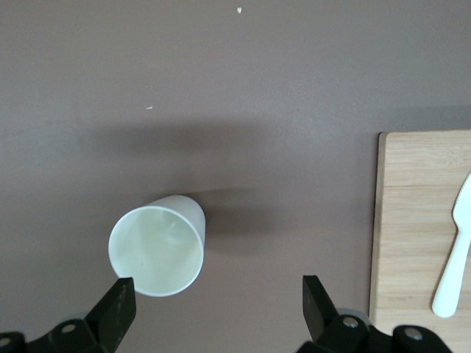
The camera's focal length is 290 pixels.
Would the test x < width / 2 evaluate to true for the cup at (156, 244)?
Yes
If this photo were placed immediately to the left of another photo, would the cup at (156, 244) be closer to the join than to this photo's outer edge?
No
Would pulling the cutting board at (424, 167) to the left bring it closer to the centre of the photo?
Yes
